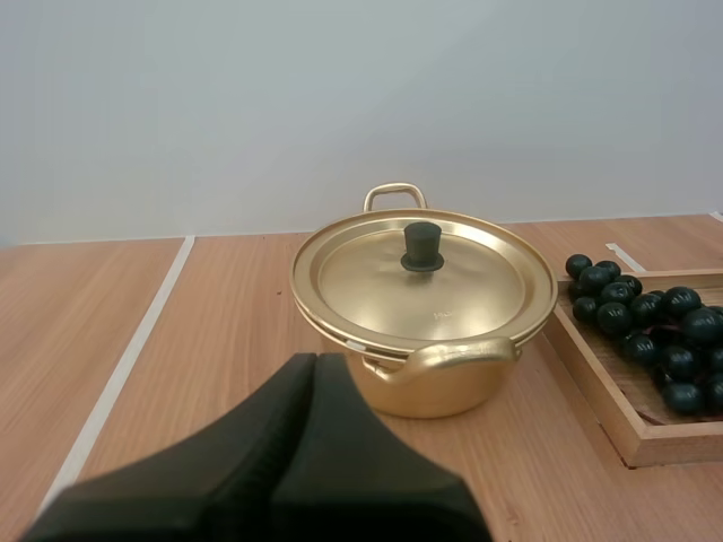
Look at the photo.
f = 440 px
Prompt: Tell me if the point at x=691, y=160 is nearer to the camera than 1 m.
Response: yes

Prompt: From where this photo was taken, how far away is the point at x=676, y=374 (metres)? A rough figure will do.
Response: ~0.26 m

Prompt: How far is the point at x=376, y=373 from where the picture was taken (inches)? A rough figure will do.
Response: ~9 in

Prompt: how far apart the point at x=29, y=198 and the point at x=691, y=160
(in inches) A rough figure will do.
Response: ~28 in

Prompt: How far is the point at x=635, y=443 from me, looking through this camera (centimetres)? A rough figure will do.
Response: ~24 cm

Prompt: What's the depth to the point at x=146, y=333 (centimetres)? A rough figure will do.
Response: ~35 cm

